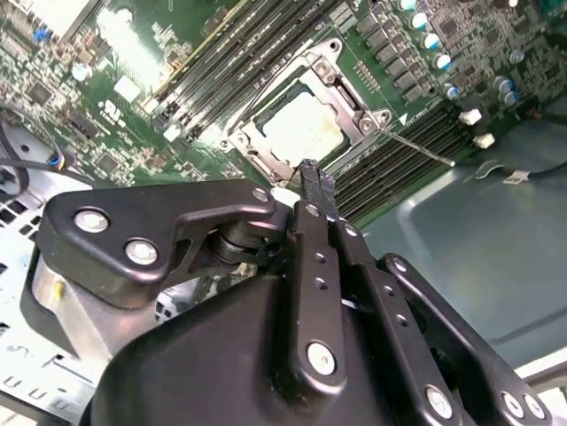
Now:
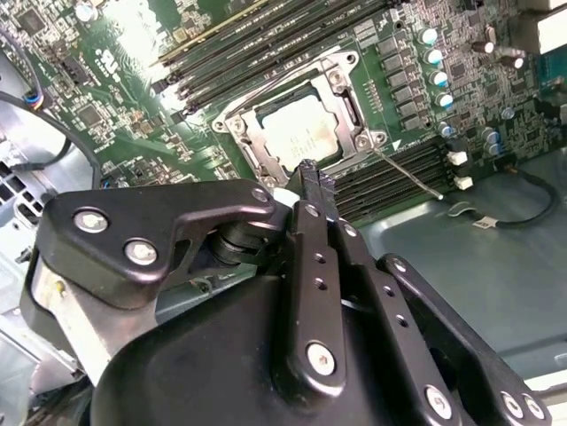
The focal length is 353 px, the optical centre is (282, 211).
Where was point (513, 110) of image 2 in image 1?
[522, 51]
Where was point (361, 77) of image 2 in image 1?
[349, 62]
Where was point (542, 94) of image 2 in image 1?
[551, 26]
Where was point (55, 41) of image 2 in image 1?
[63, 104]
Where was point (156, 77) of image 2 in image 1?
[155, 113]
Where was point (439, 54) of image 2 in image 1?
[424, 16]
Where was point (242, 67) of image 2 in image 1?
[231, 82]
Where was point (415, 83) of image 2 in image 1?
[407, 53]
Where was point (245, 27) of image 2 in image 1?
[224, 45]
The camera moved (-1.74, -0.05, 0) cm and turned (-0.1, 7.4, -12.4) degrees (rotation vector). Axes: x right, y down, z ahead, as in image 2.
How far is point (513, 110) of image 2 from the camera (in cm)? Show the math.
In image 1: (522, 51)
Lens distortion: small
With the camera's turn undone = (522, 51) rotated by (0.1, -7.4, 12.4) degrees = (486, 109)
Parallax in x = 486 - 513 = -27 px
Pixels from centre = 486 - 282 = 204 px
Depth = (focal length · move right - pixels from centre · move ahead) / parallax = (353 · (-1.74) - 204 · 0) / (-27) = (-614.22 - 0) / (-27) = -614.22 / (-27) = 22.7 cm
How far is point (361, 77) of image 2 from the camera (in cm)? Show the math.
In image 1: (349, 62)
Lens distortion: small
With the camera's turn undone = (349, 62) rotated by (0.1, -7.4, 12.4) degrees = (333, 77)
Parallax in x = 333 - 361 = -28 px
Pixels from centre = 333 - 282 = 51 px
Depth = (focal length · move right - pixels from centre · move ahead) / parallax = (353 · (-1.74) - 51 · 0) / (-28) = (-614.22 - 0) / (-28) = -614.22 / (-28) = 21.9 cm
